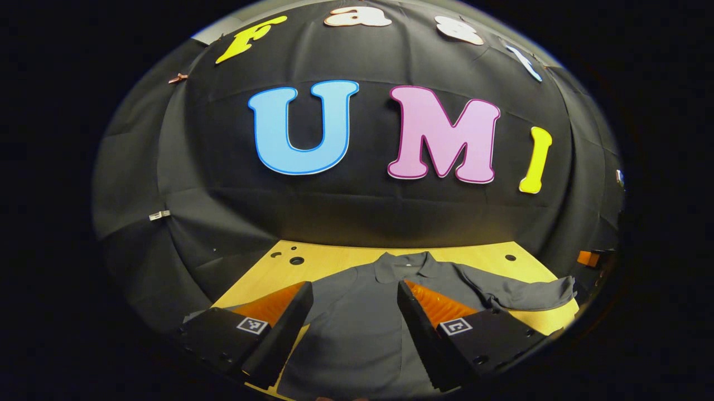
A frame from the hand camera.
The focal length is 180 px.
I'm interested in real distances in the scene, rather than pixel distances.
The distance from point (484, 135) to point (336, 144) is 438 millimetres.
Point (303, 241) lies at roughly 665 millimetres from the camera.
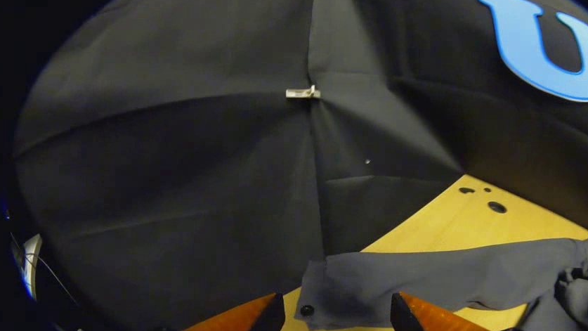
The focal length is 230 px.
The distance from point (375, 195) to point (220, 244) is 460 millimetres.
Point (249, 90) lies at roughly 491 millimetres from the camera.
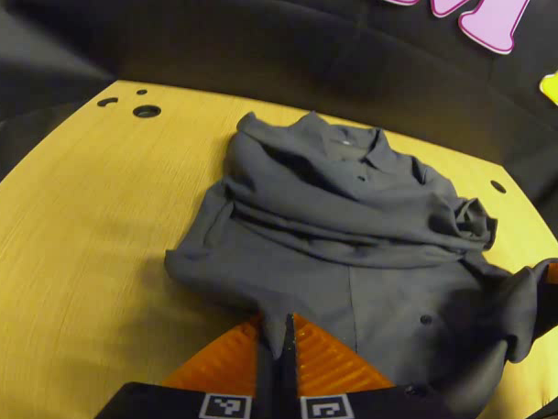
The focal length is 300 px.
The distance from point (499, 36) to point (455, 237) is 447 millimetres.
Point (499, 36) lies at roughly 340 millimetres from the camera.
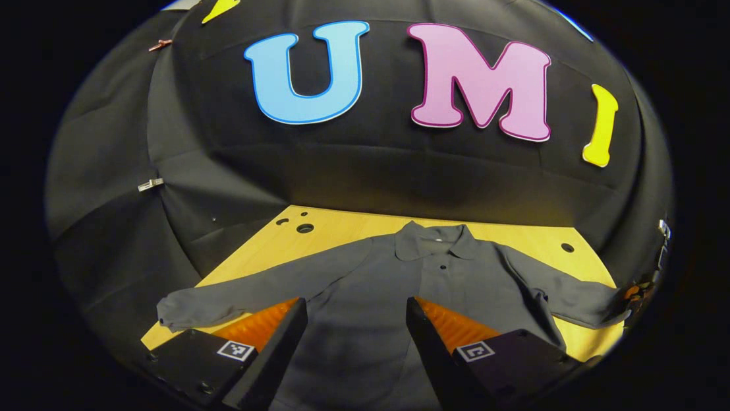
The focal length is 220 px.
The distance from point (371, 333) to point (404, 234) is 321 millimetres.
Point (263, 113) lies at roughly 485 millimetres from the camera.
